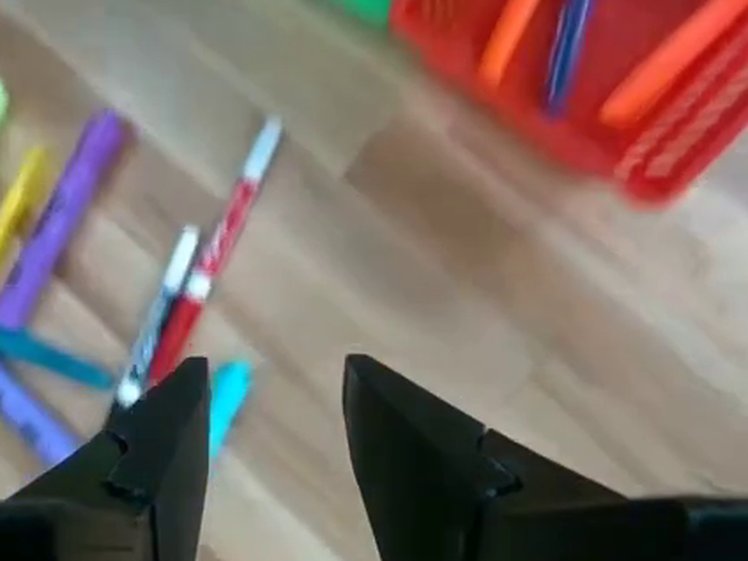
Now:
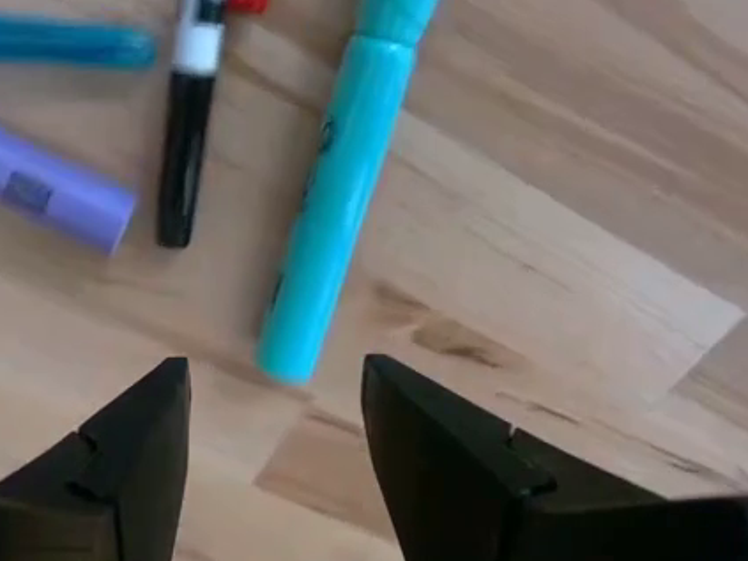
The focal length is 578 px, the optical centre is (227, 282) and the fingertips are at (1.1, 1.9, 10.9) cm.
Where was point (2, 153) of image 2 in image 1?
[26, 409]
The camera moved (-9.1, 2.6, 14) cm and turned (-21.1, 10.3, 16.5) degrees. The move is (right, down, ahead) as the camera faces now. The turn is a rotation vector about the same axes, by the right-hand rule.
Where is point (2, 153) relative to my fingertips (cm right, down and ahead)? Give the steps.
Same point in image 1: (26, 409)
Lens distortion: small
Without the rotation = (26, 409) rotated by (21.1, -10.3, -16.5) degrees = (-74, 267)
Parallax in y = 267 - 153 = 114 px
Pixels from centre = 267 - 282 = -15 px
Depth = (focal length · move down - pixels from centre · move ahead) / parallax = (578 · 2.6 - (-15) · 14) / 114 = (1502.8 - (-210)) / 114 = 1712.8 / 114 = 15.0 cm
Right of the camera = (x - centre x) · depth / focal length = (2 - 227) · 15.0 / 578 = -5.8 cm
Down from the camera = (y - centre y) · depth / focal length = (153 - 282) · 15.0 / 578 = -3.3 cm
From the fingertips = (right, down, depth) - fingertips = (-5.8, -3.3, 15.0) - (1.1, 1.9, 10.9) = (-6.9, -5.2, 4.1) cm
Is that point where the fingertips would close? no
